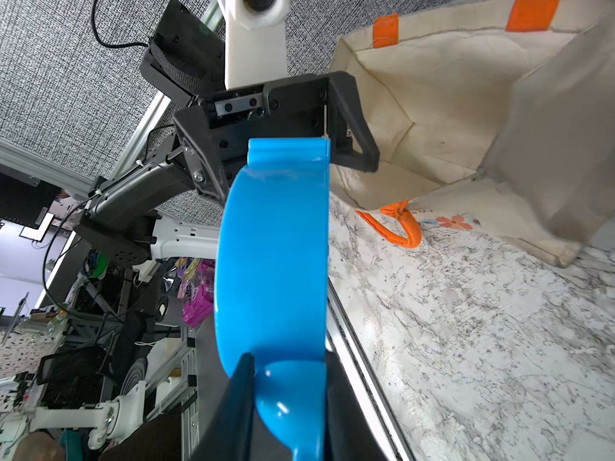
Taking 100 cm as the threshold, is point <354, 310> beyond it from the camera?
No.
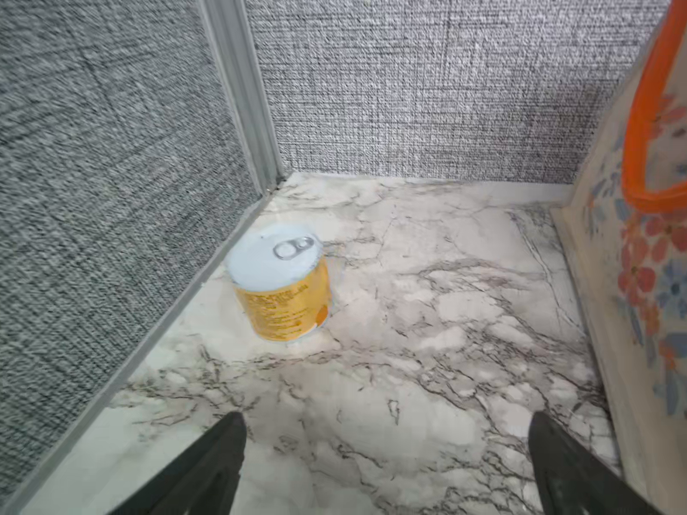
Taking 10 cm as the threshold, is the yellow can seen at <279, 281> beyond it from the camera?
Yes.
